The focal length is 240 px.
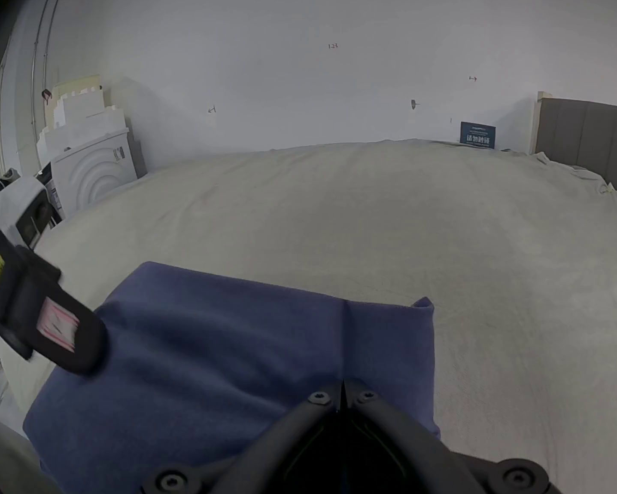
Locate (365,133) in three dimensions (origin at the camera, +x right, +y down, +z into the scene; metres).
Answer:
(0.241, -0.524, 1.028)

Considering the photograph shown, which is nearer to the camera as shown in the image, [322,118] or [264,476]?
[264,476]

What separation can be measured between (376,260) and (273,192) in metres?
0.254

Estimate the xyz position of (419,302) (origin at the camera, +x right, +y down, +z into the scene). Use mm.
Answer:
(79, 39, 159)

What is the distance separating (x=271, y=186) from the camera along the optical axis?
1.457ft

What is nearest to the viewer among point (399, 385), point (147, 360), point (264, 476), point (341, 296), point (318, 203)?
point (264, 476)

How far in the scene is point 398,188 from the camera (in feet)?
1.193

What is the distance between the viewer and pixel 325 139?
1088 mm

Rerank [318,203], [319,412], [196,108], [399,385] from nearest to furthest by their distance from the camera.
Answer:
[319,412], [399,385], [318,203], [196,108]

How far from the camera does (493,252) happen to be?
0.642ft

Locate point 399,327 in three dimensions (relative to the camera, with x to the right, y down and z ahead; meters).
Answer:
(0.050, 0.045, 0.124)

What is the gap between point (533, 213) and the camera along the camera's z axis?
25.2cm

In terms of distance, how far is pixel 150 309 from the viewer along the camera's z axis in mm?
152

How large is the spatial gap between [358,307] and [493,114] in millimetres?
1224

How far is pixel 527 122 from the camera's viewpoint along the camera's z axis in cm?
74.0

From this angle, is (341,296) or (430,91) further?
(430,91)

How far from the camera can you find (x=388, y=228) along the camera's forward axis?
0.260 meters

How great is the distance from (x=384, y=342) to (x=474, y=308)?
0.085 metres

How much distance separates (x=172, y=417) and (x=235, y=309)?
0.078 metres

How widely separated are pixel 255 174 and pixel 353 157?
25.1 centimetres

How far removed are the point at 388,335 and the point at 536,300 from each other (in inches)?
5.59

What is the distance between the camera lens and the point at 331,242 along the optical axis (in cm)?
25.0

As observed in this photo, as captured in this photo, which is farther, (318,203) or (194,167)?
(194,167)
